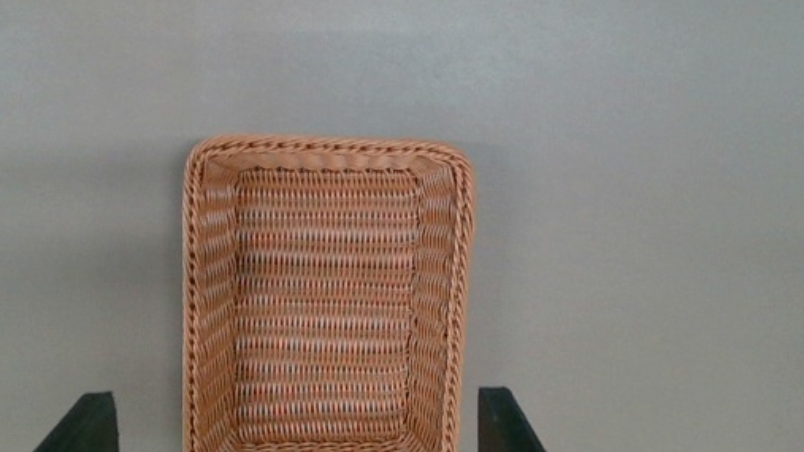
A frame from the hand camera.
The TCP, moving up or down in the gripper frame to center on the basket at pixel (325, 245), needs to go 52 millimeters down.
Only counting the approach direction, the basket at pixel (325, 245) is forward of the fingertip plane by 411 millimeters.
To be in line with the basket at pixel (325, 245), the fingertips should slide 3 millimeters to the right.
